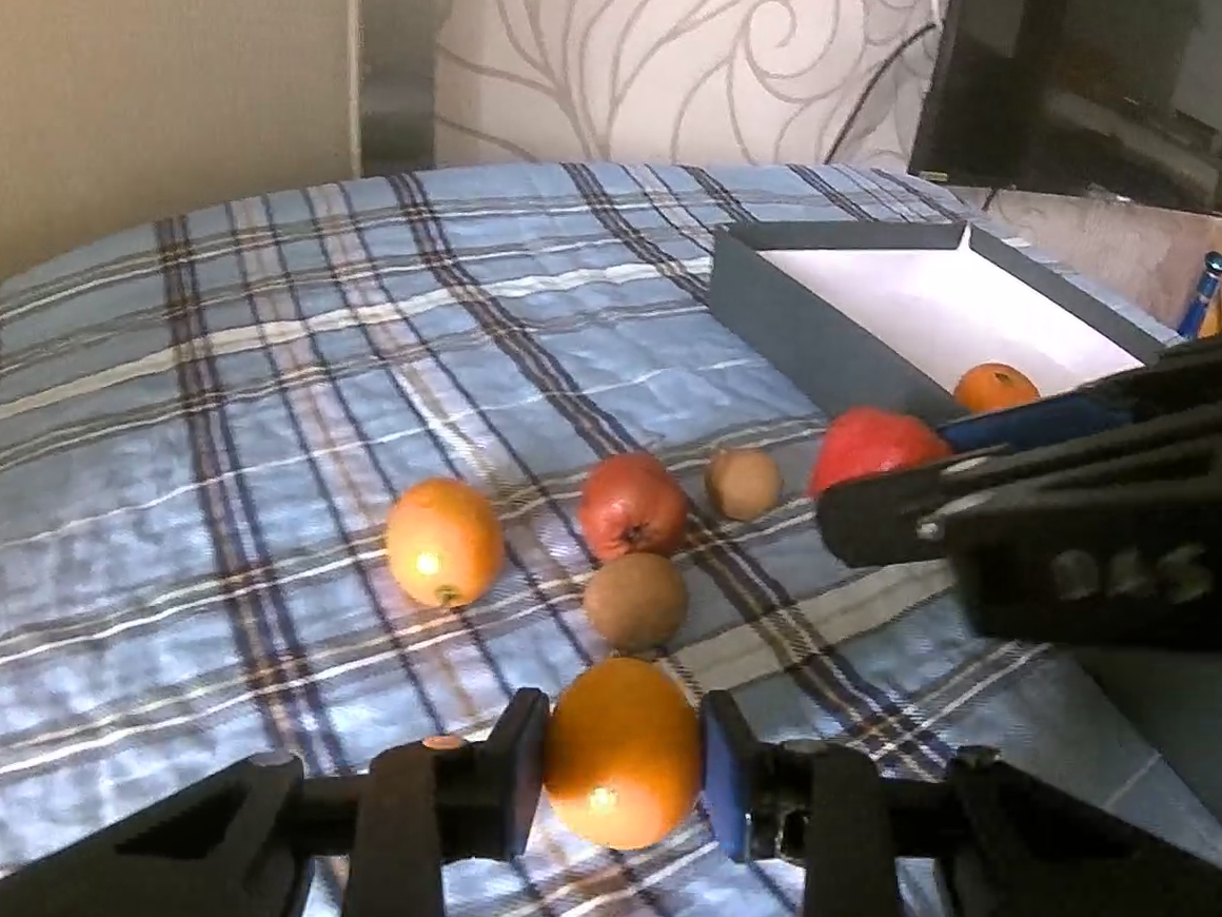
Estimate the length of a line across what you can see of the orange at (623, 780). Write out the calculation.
Real size ≈ 3.6 cm
Edges: (623, 657), (623, 851)
Apparent size = 851 − 657 = 194 px
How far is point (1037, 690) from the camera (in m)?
0.20
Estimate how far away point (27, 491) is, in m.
0.22
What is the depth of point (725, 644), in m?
0.20
